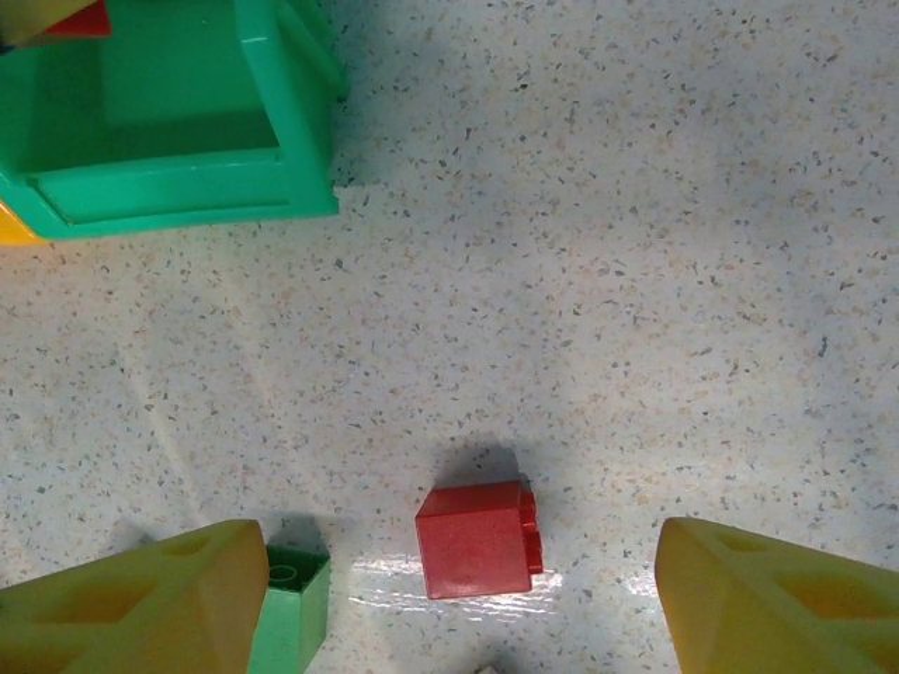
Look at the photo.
Width of the loose red brick please. Use a full sentence.

From the image, the width of the loose red brick is estimated at 4.7 cm.

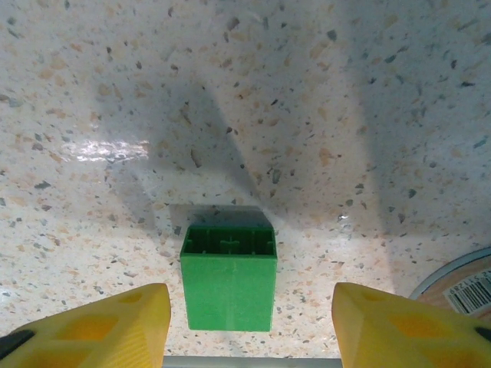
Width of the smooth plastic green brick please. Use a full sentence.

From the image, the width of the smooth plastic green brick is estimated at 3.1 cm.

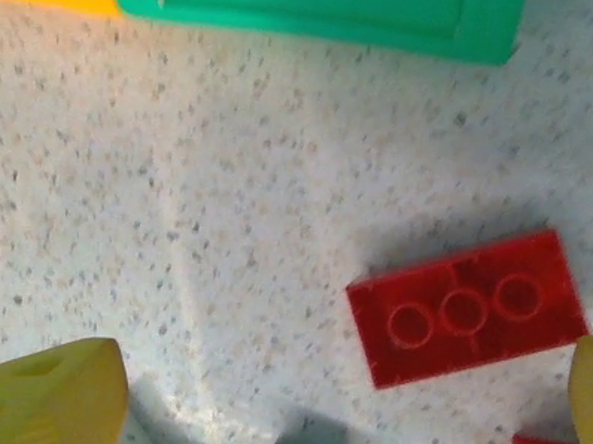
Width of the flat red three-stud brick please. Use a full sentence.

From the image, the width of the flat red three-stud brick is estimated at 3.3 cm.

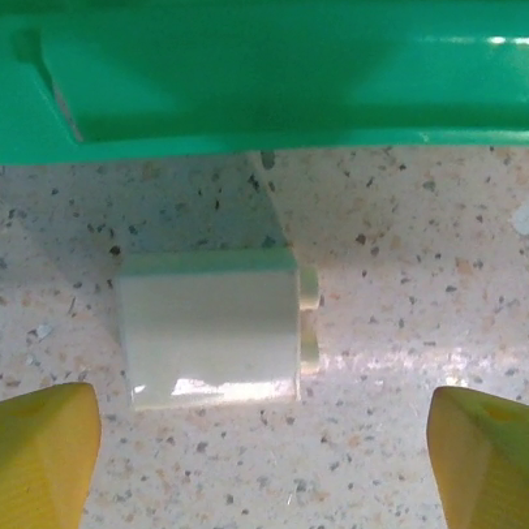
Width of the white brick please. Use a full sentence.

From the image, the width of the white brick is estimated at 4.6 cm.

